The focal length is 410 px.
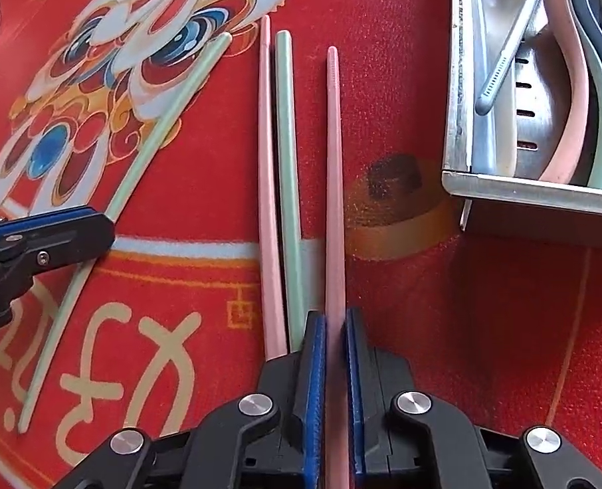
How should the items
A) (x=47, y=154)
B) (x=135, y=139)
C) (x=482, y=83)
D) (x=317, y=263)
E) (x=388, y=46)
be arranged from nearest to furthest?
1. (x=482, y=83)
2. (x=317, y=263)
3. (x=388, y=46)
4. (x=135, y=139)
5. (x=47, y=154)

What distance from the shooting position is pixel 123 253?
0.550 ft

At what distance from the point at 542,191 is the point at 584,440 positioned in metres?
0.08

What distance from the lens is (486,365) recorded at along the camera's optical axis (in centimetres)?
11.5

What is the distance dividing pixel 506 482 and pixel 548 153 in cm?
12.0

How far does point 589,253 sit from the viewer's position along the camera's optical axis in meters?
0.12

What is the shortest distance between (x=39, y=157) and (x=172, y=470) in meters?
0.22

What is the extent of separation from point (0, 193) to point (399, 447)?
27.1 cm

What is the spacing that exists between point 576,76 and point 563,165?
0.140ft

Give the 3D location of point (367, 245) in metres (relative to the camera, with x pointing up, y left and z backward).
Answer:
(0.000, -0.023, -0.140)

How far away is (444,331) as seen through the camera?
122mm

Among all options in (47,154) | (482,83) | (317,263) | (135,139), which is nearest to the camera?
(482,83)

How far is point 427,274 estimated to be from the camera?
0.429 feet

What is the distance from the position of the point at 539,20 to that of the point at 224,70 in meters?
0.16

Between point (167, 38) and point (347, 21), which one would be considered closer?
point (347, 21)

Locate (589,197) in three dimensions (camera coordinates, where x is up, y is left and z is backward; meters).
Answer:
(0.011, -0.073, -0.085)

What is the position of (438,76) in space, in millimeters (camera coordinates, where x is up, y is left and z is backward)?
(73, -58, -159)

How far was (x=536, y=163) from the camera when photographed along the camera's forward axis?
13.2 cm

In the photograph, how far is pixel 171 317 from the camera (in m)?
0.15

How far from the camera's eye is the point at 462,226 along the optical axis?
0.13 m

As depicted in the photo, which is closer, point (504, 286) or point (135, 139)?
point (504, 286)

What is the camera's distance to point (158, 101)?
19.9cm

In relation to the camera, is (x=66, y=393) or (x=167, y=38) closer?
(x=66, y=393)
